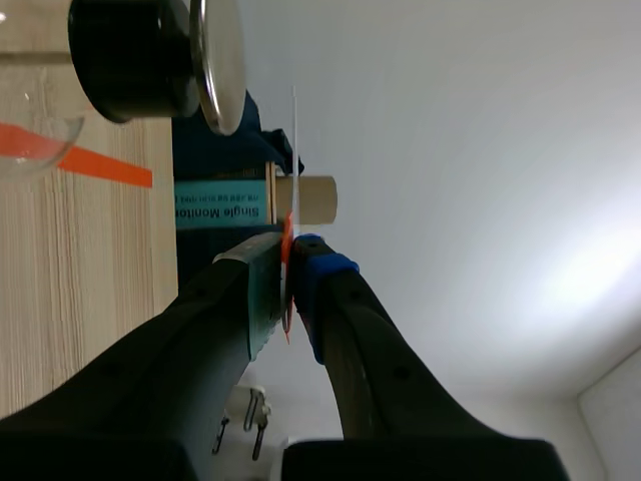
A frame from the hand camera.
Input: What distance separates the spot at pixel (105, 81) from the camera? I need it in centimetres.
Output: That's 11.0 cm.
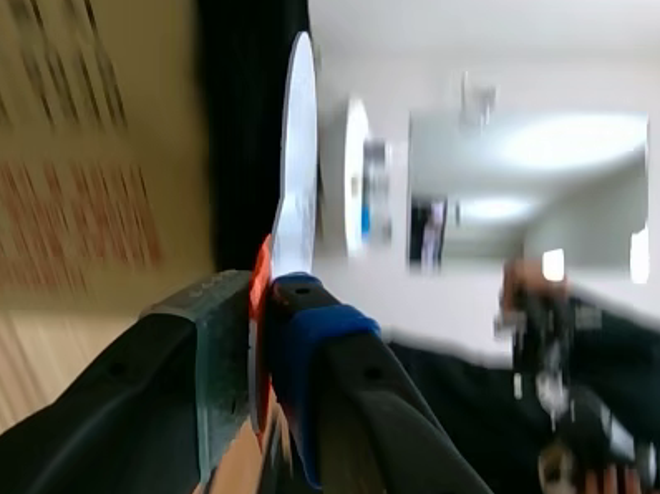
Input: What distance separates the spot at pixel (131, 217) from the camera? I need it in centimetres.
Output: That's 14.3 cm.
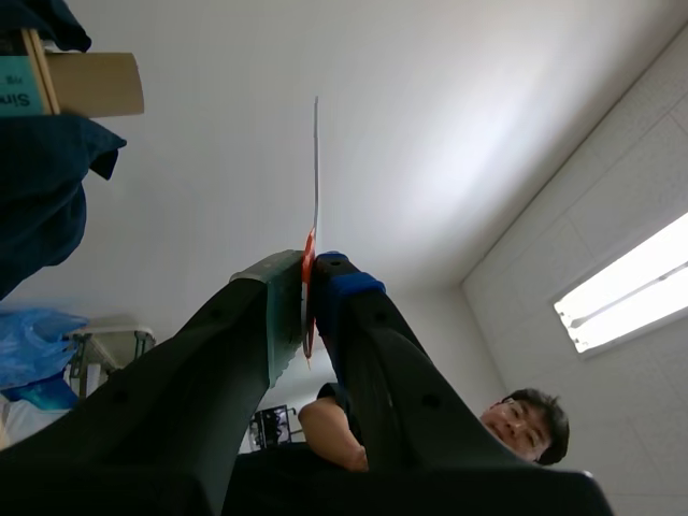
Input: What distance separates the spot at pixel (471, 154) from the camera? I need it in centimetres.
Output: That's 156.4 cm.
